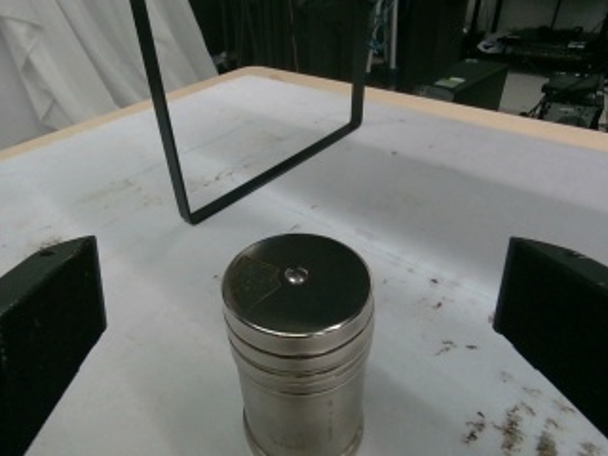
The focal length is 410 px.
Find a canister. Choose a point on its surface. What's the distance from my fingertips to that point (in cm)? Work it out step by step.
Where the fingertips would meet: pixel (292, 251), depth ≈ 11.2 cm
Canister: pixel (299, 346), depth ≈ 9.7 cm
Forward = object depth - fingertip depth = 9.7 - 11.2 = -1.5 cm
Right of the fingertips ≈ 0.0 cm
Down from the fingertips ≈ 2.2 cm
Distance = √(forward² + right² + down²) = √((-1.5)² + 0.0² + 2.2²) = 2.7 cm
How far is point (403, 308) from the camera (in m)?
0.200
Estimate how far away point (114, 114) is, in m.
0.523
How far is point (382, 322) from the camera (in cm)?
19.4
